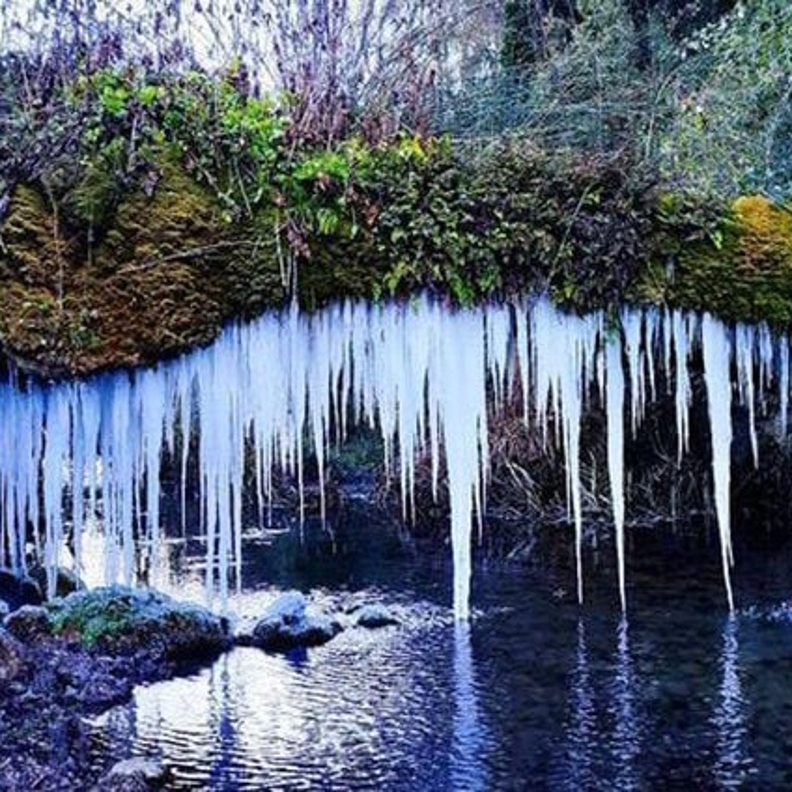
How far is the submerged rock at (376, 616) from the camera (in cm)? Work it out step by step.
Opposite edges: (353, 624), (398, 619)
Real span ≈ 38.5 cm
Span in pixels = √((398 - 353)² + (624 - 619)²) = 45 px
Focal length ≈ 1080 px
Depth = focal length · real span / span in pixels = 1080 · 38.5 / 45 = 924.0 cm
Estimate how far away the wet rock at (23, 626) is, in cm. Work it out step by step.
Opposite edges: (2, 625), (50, 625)
Real span ≈ 36.7 cm
Span in pixels = 50 - 2 = 48 px
Depth = focal length · real span / span in pixels = 1080 · 36.7 / 48 = 825.8 cm
